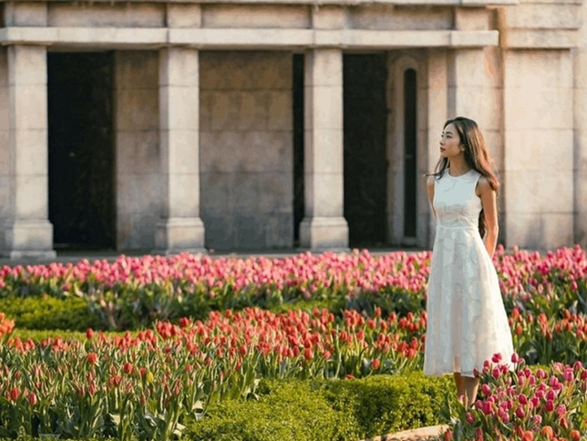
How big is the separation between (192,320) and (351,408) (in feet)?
13.6

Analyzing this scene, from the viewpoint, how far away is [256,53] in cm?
2619

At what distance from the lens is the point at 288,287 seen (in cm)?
1816

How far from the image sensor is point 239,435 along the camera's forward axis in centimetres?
1072

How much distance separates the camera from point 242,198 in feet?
85.9

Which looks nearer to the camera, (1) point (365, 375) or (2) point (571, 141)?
(1) point (365, 375)

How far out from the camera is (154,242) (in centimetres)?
2526

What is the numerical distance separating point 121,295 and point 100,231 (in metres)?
8.97

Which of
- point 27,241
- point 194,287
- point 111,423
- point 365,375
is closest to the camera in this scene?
point 111,423

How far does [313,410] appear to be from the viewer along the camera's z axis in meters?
11.7

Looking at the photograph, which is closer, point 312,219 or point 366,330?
point 366,330

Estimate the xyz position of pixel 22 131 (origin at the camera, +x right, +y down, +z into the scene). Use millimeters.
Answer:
(-3772, -1243, 22915)

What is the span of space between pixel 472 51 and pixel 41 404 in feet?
49.4

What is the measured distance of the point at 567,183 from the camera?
2533cm

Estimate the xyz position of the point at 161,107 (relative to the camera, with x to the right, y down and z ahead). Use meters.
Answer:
(-1.88, -1.61, 23.52)

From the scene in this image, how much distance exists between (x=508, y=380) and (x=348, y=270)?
7557 mm

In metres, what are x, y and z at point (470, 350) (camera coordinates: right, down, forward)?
(1.26, 0.92, 11.77)

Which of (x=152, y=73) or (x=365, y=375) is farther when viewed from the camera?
(x=152, y=73)

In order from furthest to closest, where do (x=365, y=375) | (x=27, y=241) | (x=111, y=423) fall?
(x=27, y=241), (x=365, y=375), (x=111, y=423)

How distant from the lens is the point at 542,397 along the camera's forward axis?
404 inches

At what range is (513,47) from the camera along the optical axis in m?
25.0

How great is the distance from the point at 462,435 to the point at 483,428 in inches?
10.8

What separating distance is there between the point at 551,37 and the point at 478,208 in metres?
13.5
